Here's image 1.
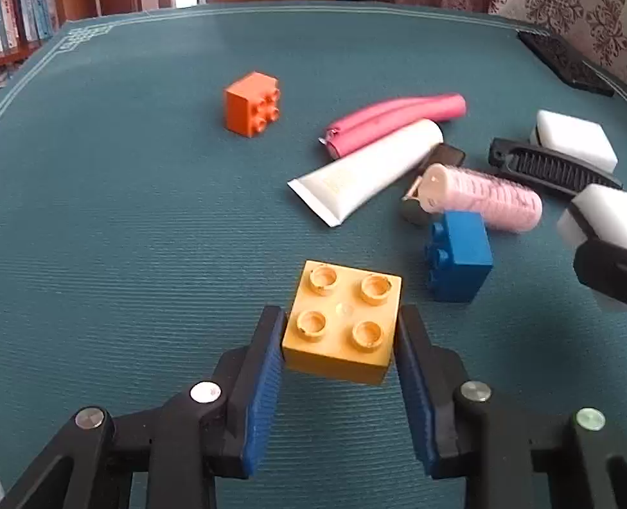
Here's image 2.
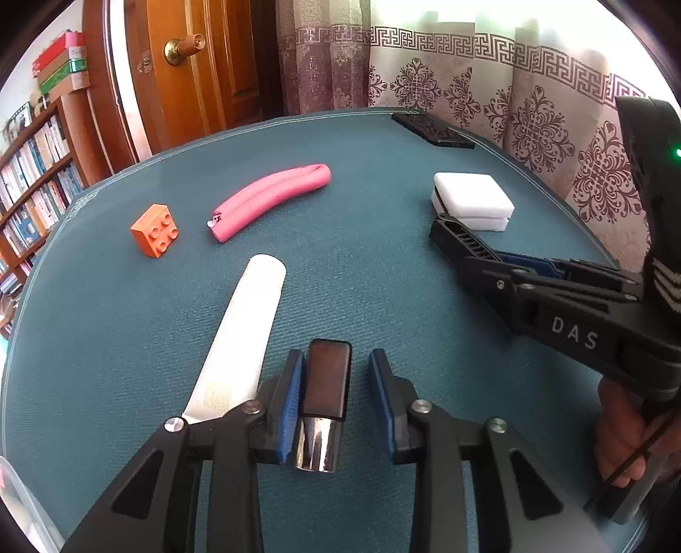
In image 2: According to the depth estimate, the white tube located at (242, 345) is 12 cm from the camera.
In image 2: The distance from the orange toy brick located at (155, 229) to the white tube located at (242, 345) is 13 cm.
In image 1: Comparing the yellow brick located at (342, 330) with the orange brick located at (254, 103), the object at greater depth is the orange brick.
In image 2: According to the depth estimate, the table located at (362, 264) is 17 cm from the camera.
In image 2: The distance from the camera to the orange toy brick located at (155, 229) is 16 cm.
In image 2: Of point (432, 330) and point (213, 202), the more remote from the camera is point (213, 202).
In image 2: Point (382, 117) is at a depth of 40 cm.
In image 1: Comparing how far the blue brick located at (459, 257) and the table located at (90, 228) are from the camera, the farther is the table.
